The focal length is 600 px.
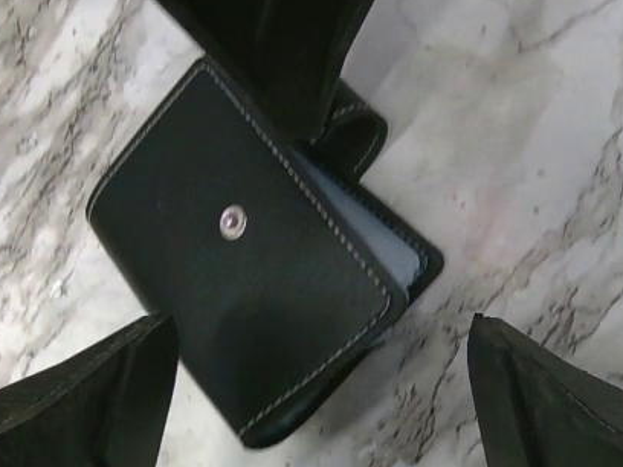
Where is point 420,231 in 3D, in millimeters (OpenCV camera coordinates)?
(34, -1, 183)

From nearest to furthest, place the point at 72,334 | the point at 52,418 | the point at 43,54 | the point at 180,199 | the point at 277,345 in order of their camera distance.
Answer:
the point at 52,418
the point at 277,345
the point at 180,199
the point at 72,334
the point at 43,54

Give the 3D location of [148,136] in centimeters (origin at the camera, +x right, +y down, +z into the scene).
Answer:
(-5.2, -3.1, 19.6)

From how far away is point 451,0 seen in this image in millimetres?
201

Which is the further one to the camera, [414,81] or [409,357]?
[414,81]

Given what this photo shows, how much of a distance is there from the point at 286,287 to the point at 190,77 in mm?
79

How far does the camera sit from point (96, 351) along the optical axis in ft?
0.388

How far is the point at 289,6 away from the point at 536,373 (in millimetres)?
94

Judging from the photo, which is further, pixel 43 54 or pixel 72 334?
pixel 43 54

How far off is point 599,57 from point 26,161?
0.729 feet

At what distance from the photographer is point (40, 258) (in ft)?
0.789

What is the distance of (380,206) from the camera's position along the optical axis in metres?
0.189

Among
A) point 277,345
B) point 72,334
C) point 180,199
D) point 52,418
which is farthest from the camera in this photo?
point 72,334

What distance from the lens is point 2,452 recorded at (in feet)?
0.252

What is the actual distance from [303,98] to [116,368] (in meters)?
0.083

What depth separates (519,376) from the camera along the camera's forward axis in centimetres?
10.7

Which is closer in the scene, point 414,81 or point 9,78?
point 414,81

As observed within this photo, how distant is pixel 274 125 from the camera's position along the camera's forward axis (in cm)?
16.4

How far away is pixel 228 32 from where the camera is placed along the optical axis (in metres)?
0.137

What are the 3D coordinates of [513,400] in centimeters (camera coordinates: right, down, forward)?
(3.9, 3.2, 11.1)

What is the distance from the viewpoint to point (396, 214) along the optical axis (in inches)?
7.38

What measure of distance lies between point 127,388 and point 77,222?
5.40 inches

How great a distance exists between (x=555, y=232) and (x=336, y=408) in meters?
0.083
